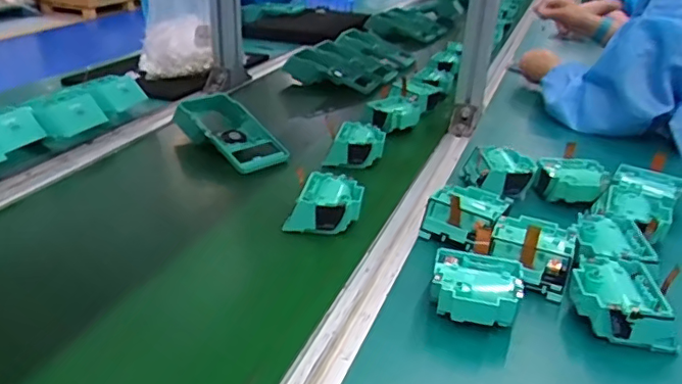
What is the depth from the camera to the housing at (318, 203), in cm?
62.6
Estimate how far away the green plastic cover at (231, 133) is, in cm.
80.4
